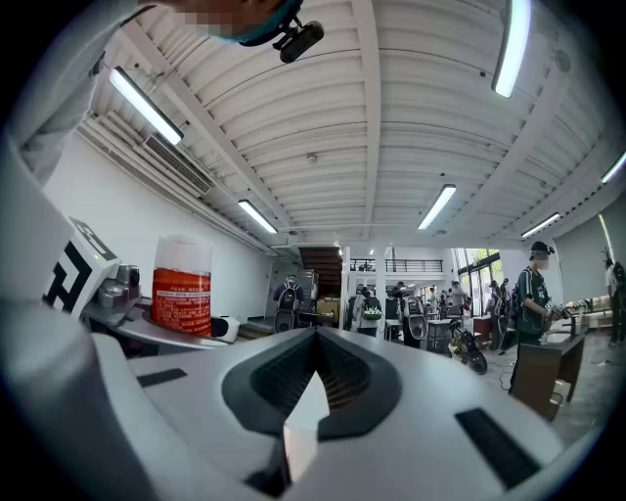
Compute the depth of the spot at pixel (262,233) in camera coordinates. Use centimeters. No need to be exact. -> 405cm.
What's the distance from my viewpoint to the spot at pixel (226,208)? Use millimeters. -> Estimated at 2919mm.
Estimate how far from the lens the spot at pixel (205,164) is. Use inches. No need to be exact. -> Approximately 70in.
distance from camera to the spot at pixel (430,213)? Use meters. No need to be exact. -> 1.93m from the camera.
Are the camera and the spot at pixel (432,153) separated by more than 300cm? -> No
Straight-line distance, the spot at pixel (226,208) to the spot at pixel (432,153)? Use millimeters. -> roughly 3793mm
